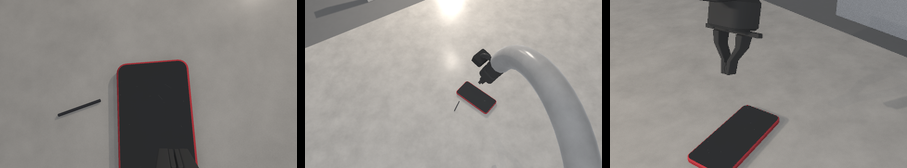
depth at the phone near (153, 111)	211 mm.
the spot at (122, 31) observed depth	241 mm.
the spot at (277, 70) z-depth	217 mm.
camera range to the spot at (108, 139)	218 mm.
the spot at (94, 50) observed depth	239 mm.
